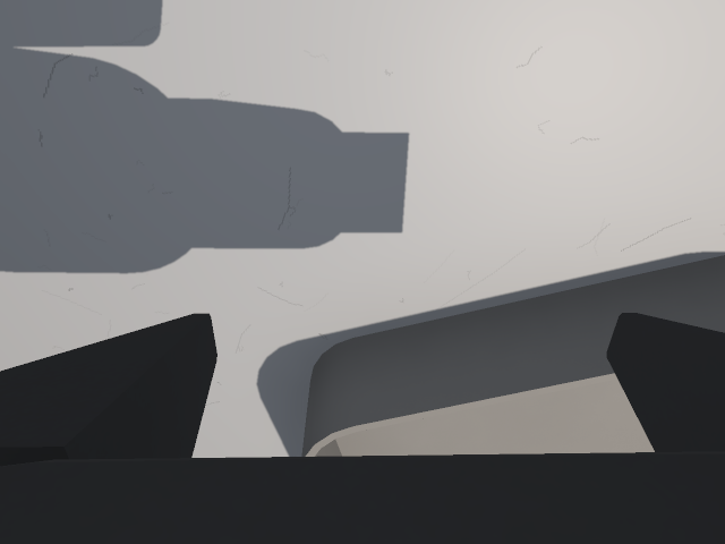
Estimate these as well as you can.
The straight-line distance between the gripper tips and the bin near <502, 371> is 85 millimetres.
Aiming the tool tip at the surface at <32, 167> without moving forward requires 129 millimetres left and 12 millimetres up.
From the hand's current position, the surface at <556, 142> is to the right.
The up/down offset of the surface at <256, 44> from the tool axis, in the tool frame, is 52 millimetres up.
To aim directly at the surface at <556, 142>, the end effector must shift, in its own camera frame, up.
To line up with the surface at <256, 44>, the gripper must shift left.
